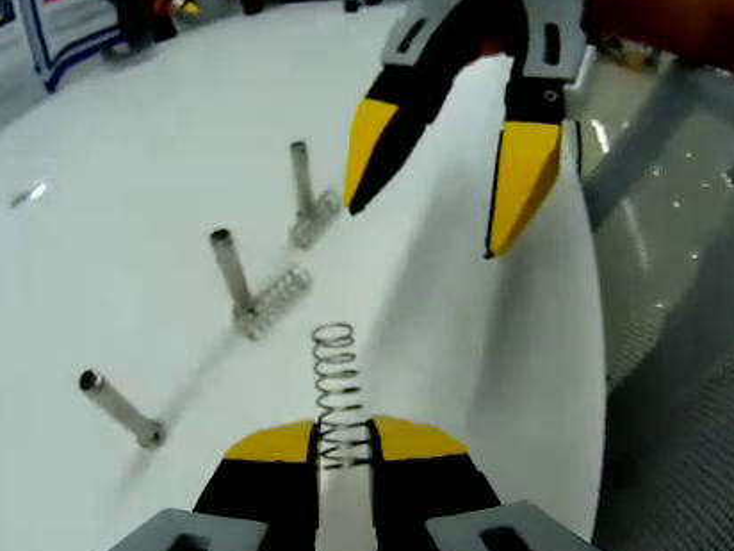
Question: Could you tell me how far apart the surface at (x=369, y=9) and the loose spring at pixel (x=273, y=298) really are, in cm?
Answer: approximately 128.1 cm

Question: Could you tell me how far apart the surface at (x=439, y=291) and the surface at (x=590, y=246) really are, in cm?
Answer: approximately 13.0 cm

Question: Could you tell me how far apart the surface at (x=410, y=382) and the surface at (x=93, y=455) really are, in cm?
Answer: approximately 17.3 cm

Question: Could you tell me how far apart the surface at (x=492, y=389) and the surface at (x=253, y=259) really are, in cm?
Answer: approximately 16.9 cm

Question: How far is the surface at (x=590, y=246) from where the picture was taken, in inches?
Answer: approximately 9.8 in

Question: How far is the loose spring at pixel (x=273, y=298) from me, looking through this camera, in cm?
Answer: approximately 21.7 cm

